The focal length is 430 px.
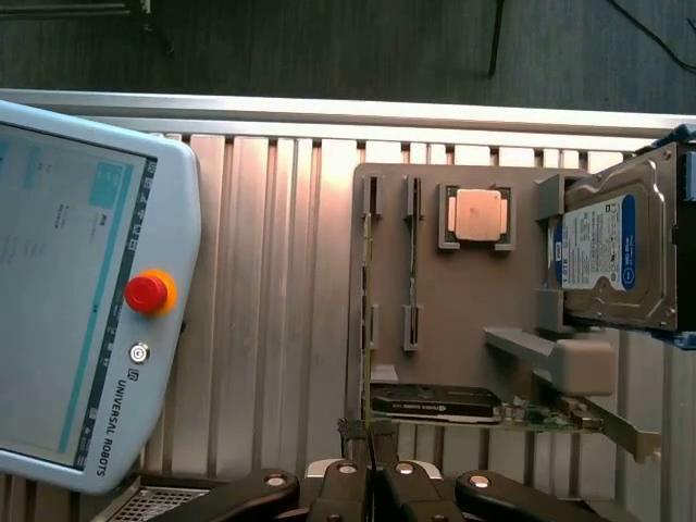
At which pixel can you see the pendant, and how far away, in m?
(76, 271), 0.350 m

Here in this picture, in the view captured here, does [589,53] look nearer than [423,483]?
No

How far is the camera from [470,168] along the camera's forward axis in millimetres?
375

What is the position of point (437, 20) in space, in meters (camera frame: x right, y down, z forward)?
(0.270, -0.734, 1.266)

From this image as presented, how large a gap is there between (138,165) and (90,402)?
0.198 m

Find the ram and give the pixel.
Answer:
[365,315]

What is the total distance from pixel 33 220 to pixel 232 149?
0.175 m

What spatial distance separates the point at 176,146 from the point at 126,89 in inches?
43.64

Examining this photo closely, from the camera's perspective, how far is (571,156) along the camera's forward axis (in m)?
0.382

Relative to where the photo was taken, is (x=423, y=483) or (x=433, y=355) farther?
(x=433, y=355)

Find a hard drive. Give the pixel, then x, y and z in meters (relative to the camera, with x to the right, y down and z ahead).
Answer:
(610, 256), at (0.170, -0.006, 0.273)

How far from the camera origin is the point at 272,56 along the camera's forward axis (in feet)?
4.108

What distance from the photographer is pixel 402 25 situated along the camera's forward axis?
4.145 ft

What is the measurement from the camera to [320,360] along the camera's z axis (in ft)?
1.234

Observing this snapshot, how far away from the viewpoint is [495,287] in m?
0.368

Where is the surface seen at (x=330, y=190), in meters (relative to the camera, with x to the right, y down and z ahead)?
(-0.015, -0.067, 0.383)

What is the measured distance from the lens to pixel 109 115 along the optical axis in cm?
39.4

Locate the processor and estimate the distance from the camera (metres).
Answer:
(479,213), 0.357 metres

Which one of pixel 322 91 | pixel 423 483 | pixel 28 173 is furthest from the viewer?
pixel 322 91

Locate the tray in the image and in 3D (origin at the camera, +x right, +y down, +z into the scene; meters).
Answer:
(457,315), at (0.094, 0.043, 0.367)

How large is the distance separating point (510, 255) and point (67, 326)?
37.7cm

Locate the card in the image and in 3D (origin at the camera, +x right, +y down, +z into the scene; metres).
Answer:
[457,405], at (0.075, 0.095, 0.292)

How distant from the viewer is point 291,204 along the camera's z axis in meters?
0.386
